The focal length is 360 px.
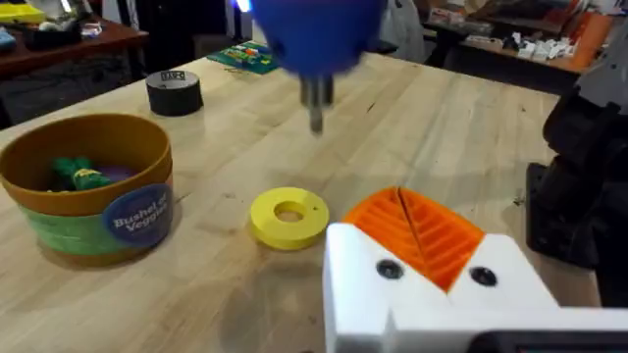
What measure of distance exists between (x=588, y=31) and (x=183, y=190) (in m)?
1.93

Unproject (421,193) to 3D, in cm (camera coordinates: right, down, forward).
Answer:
(14.6, 1.8, 47.3)

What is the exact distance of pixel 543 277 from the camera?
377mm

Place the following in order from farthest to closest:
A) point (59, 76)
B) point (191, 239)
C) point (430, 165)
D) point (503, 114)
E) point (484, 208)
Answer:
1. point (59, 76)
2. point (503, 114)
3. point (430, 165)
4. point (484, 208)
5. point (191, 239)

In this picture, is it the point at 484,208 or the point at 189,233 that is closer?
the point at 189,233

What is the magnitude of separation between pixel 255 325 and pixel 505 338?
0.25 metres

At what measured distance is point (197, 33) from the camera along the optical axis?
7.618 feet

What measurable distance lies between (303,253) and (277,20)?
0.30 meters

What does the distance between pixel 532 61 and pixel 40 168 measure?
1.98 m

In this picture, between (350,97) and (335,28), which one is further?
(350,97)

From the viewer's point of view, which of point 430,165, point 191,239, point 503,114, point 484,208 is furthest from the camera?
point 503,114

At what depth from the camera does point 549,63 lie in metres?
1.67

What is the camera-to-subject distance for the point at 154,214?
0.33 m

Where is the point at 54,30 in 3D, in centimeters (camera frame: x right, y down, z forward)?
(-77.1, -44.8, 107.2)

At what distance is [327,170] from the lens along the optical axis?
19.63 inches

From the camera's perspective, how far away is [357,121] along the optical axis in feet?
2.07

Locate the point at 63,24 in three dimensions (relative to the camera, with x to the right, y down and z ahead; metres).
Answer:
(-0.778, -0.490, 1.120)

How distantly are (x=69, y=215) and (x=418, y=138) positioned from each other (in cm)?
49.4

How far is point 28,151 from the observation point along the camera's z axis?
330mm

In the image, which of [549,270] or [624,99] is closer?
[624,99]

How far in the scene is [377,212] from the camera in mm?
146

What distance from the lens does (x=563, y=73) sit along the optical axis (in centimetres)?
173.9

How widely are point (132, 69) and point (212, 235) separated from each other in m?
2.50
